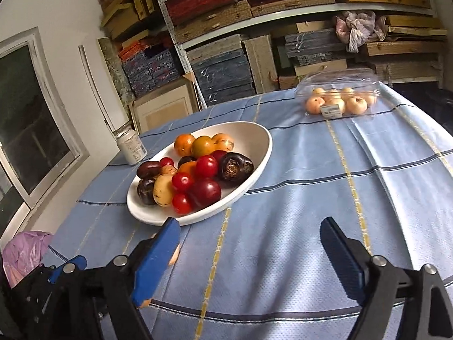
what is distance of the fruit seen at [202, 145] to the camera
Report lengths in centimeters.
That's 29.8 centimeters.
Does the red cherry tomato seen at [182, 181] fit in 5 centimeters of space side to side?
Yes.
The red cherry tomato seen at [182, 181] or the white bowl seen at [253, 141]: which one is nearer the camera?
The red cherry tomato sits closer.
